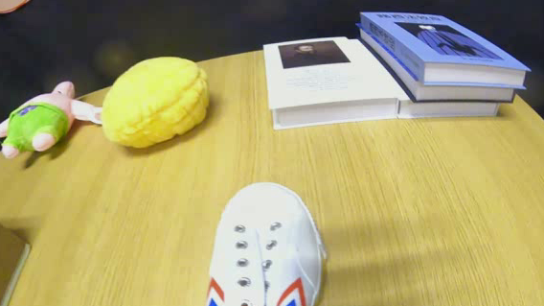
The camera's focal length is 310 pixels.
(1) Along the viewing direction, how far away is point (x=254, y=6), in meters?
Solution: The depth is 0.658 m.
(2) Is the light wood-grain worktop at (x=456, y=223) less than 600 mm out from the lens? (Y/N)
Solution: Y.
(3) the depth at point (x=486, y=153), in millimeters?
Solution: About 318 mm.
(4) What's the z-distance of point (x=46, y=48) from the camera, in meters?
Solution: Somewhere near 0.697 m.
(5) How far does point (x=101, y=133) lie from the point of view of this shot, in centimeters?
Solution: Somewhere near 51.3 cm.
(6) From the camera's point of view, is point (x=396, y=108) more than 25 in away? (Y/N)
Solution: N.
